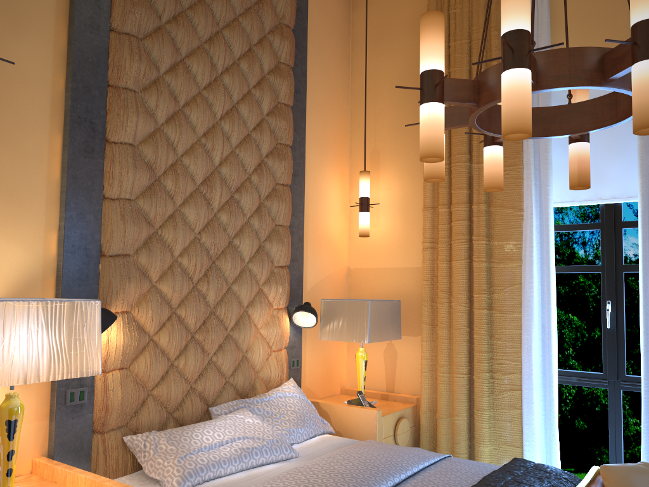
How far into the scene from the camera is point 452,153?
4.12m

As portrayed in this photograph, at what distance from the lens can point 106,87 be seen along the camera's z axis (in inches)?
113

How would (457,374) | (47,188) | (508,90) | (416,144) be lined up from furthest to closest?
1. (416,144)
2. (457,374)
3. (47,188)
4. (508,90)

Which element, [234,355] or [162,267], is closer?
[162,267]

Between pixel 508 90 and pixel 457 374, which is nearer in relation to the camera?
pixel 508 90

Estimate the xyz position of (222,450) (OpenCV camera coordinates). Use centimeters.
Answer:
(-53, 100, 288)

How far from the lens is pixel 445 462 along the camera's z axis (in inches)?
123

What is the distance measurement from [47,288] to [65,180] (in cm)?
52

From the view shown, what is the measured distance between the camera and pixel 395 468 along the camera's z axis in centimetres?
284

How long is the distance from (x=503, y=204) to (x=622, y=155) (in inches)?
34.0

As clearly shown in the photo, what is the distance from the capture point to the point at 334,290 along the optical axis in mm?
4646

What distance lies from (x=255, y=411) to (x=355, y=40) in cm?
328

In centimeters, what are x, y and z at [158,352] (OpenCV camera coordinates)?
(-91, 53, 306)

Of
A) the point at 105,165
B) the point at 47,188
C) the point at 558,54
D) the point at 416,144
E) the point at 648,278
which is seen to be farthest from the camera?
the point at 416,144

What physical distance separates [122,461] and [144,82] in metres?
1.99

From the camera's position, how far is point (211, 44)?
136 inches

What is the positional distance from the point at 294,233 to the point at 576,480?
93.4 inches

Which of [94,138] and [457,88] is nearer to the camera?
[457,88]

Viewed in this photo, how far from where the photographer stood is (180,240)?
320 cm

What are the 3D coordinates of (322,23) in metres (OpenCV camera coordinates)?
(-0.02, -1.90, 4.60)

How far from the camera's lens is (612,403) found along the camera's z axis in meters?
3.84

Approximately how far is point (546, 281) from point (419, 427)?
57.9 inches

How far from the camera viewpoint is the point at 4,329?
193 cm
